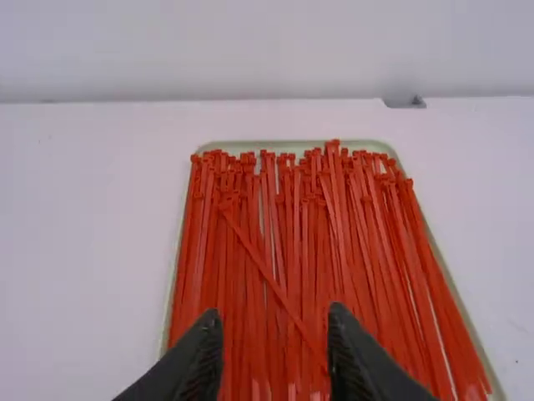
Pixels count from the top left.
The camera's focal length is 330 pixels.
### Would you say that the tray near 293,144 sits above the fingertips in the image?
Yes.

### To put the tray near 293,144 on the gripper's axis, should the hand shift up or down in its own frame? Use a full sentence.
In the end effector's frame, the vertical direction toward the tray near 293,144 is down.

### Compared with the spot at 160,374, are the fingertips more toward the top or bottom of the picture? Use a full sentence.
The fingertips are nearer the top of the picture than the spot at 160,374.

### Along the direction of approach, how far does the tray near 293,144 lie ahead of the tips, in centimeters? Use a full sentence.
Ignoring sideways offset, the tray near 293,144 is ahead of the fingertips along the gripper's pointing direction by 36.0 centimeters.

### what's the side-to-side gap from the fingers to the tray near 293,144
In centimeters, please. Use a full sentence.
The arm's lateral step to align the jaws with the tray near 293,144 is 2.5 centimeters right.

